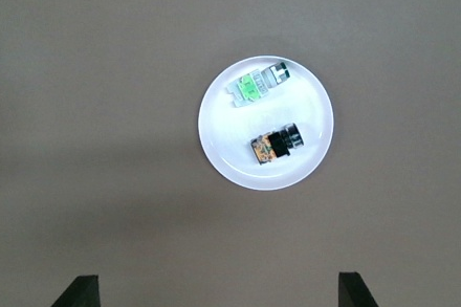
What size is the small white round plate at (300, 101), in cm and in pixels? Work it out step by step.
Real size ≈ 18.4 cm
Edge pixels: (265, 56), (265, 190)
Size in the image = 190 - 56 = 134 px
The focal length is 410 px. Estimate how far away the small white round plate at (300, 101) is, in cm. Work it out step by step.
Depth = focal length × real size / size in the image = 410 × 18.4 / 134 = 56.3 cm
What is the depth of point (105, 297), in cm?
59.7
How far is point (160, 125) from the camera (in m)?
0.567
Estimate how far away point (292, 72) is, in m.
0.553
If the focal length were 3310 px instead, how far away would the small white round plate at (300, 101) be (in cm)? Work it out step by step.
Depth = focal length × real size / size in the image = 3310 × 18.4 / 134 = 454.5 cm
